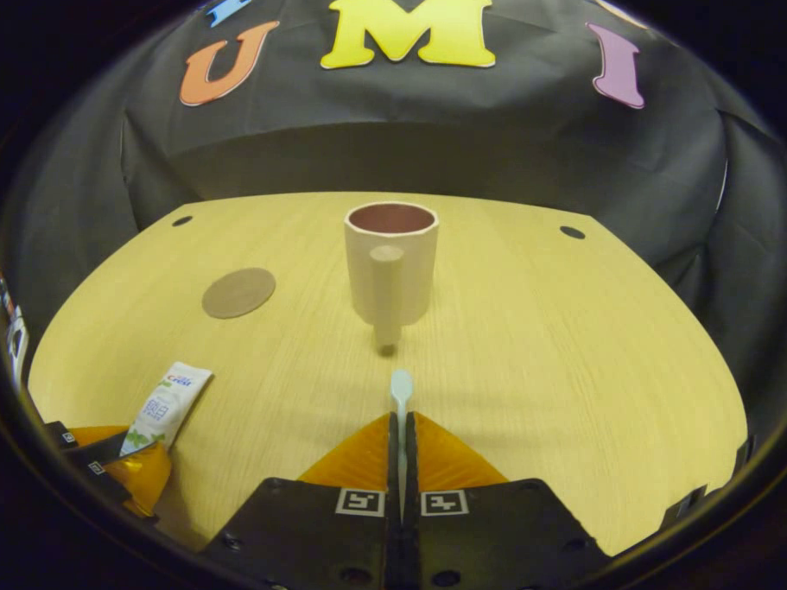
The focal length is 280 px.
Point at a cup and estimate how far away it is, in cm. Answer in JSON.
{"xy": [391, 227], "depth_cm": 25.9}
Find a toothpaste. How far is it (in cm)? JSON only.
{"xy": [168, 402], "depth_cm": 16.6}
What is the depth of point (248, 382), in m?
0.203
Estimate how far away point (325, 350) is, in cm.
23.4
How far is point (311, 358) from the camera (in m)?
0.227
